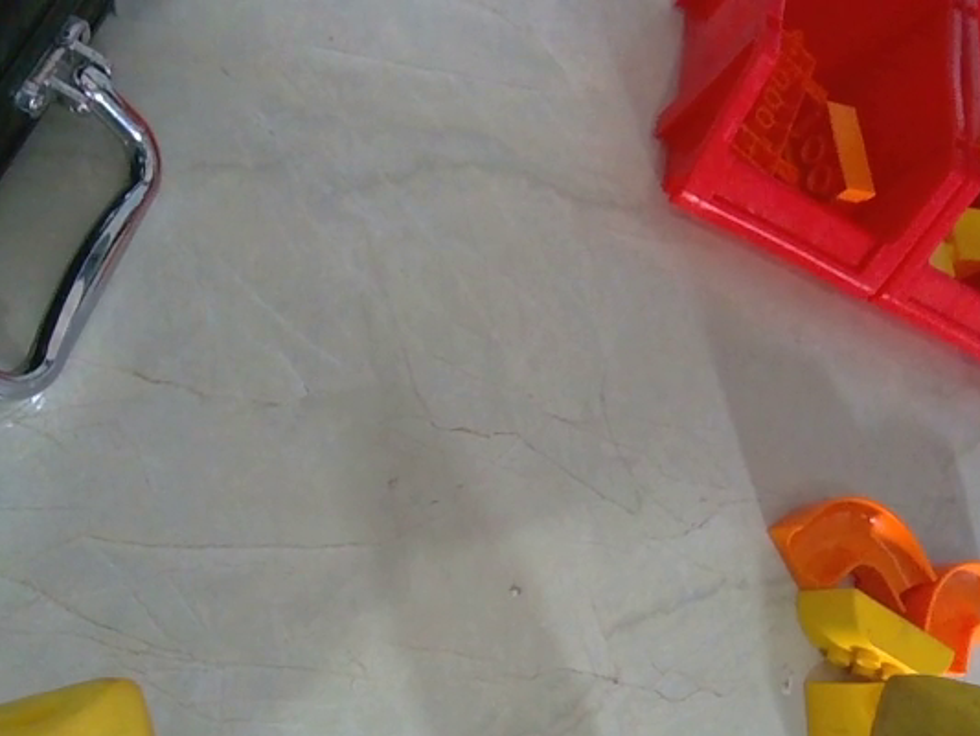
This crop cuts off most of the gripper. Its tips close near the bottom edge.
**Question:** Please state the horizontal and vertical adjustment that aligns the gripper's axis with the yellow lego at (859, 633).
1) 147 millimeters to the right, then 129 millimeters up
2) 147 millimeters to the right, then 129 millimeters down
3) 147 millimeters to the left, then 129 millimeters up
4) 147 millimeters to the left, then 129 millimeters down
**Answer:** 2)

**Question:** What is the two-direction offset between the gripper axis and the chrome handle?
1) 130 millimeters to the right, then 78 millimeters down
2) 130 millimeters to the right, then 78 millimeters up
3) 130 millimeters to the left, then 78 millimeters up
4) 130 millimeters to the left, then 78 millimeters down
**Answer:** 3)

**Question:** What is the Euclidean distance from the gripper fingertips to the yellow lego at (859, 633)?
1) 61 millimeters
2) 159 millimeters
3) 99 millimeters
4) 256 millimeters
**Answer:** 4)

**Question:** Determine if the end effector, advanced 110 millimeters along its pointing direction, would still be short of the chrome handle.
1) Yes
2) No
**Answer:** 1)

